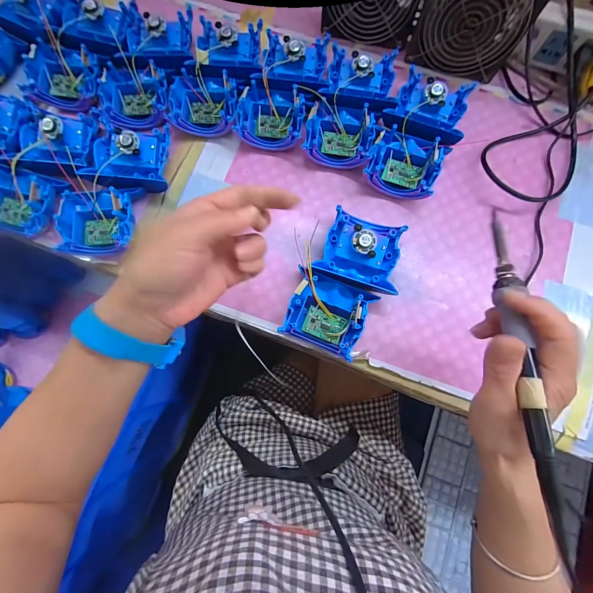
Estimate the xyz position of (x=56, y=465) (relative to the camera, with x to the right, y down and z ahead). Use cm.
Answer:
(-18.0, 12.6, 21.1)

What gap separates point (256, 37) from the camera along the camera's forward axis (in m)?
0.37

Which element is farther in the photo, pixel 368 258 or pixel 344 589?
pixel 368 258

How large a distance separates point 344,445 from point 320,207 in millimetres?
326

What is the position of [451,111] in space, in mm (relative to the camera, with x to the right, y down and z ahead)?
(192, -229, 348)

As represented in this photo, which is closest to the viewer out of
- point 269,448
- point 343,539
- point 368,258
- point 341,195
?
point 343,539

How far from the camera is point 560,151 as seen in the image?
0.35 m

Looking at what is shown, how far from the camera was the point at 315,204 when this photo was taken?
14.00 inches

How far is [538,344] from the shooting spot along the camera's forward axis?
189mm

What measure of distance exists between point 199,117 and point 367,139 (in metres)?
0.21

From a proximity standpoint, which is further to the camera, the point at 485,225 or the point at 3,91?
the point at 3,91

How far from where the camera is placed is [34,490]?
20.5cm

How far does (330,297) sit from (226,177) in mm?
207

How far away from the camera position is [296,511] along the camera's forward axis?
28.3cm

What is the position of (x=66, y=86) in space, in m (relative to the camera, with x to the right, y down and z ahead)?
(-0.299, -0.273, 0.365)

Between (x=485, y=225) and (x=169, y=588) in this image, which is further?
(x=485, y=225)

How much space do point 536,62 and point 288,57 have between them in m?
0.33

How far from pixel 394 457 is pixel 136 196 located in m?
0.53

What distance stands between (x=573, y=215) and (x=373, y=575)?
44.0 cm

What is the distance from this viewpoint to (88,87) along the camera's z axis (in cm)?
35.5

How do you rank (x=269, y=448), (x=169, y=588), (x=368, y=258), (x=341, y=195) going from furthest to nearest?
(x=269, y=448) → (x=341, y=195) → (x=368, y=258) → (x=169, y=588)

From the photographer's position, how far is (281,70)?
359mm

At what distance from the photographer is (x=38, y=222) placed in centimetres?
32.8
